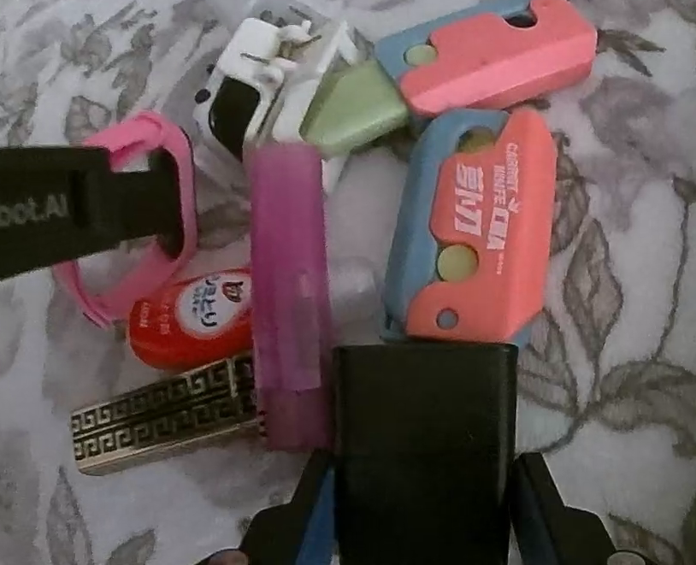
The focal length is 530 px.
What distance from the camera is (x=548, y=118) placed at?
15.8 centimetres

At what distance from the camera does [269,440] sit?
12.1cm

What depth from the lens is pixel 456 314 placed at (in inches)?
4.88

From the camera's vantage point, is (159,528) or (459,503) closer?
(459,503)

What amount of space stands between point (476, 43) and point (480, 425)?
0.386 feet

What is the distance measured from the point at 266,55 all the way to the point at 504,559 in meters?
0.146

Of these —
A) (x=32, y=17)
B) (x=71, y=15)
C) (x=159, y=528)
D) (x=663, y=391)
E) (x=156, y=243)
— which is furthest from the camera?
(x=32, y=17)

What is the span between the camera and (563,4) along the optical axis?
151 mm

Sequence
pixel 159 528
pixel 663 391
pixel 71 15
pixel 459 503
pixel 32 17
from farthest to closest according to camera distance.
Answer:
pixel 32 17, pixel 71 15, pixel 159 528, pixel 663 391, pixel 459 503

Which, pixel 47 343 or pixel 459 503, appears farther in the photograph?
pixel 47 343

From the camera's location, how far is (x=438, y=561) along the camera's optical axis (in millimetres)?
98

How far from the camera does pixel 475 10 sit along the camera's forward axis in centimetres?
15.9

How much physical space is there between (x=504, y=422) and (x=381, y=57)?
0.388ft

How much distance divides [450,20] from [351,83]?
1.60 inches

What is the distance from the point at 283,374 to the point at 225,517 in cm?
5.4

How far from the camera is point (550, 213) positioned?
0.426 feet

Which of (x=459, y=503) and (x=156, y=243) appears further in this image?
(x=156, y=243)

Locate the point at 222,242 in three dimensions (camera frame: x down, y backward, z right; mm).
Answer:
(-14, -175, -43)

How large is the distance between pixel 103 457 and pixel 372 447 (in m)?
0.092

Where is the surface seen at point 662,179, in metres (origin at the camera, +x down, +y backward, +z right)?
(-0.034, -0.140, 0.095)

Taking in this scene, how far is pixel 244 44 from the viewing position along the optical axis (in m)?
0.144

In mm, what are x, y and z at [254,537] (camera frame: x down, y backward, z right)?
(43, -83, -17)

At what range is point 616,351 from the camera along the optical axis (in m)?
0.127
